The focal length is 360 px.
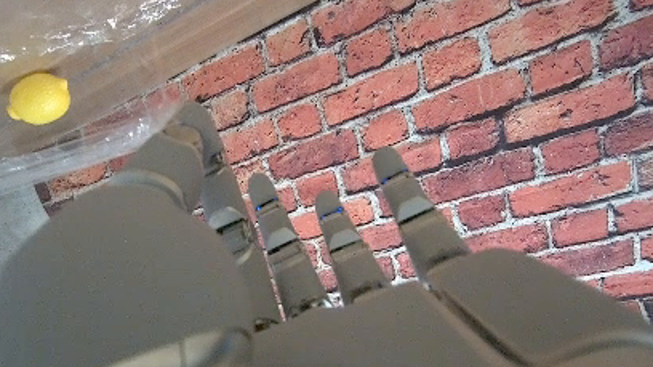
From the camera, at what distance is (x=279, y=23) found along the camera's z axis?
2.377ft

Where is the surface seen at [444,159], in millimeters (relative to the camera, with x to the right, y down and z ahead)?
(219, -38, 757)

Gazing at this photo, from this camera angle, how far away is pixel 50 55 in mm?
404

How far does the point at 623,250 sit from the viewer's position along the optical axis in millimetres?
777

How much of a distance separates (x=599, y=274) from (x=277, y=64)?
73.3 centimetres

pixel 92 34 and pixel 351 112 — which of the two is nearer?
pixel 92 34

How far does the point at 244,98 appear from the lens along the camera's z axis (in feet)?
2.48

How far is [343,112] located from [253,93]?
0.19 m

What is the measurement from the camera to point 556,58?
2.333 ft

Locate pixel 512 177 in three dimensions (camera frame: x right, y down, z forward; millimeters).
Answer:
(341, -5, 756)

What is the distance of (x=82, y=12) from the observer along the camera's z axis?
35.1cm

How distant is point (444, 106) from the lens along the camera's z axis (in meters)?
0.74

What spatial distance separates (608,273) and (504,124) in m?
0.34

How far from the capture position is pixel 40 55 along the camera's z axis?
0.39m

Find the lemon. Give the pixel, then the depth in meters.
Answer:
[39,96], 0.418 meters

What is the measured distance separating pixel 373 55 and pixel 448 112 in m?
0.17
